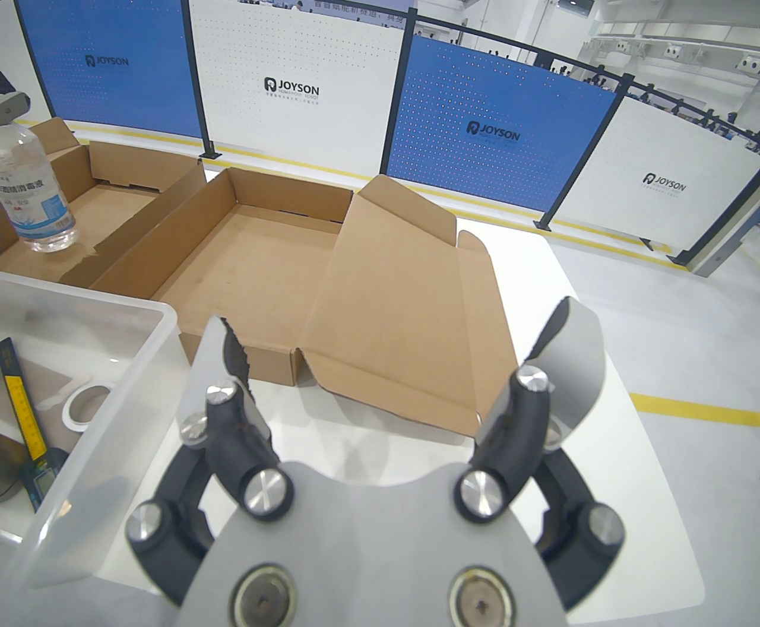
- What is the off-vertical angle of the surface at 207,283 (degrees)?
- 90°
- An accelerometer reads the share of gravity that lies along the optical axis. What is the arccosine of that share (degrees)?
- 41°
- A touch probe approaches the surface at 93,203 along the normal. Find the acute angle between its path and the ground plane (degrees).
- 90°
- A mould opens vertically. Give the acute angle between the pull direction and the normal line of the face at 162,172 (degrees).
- 71°
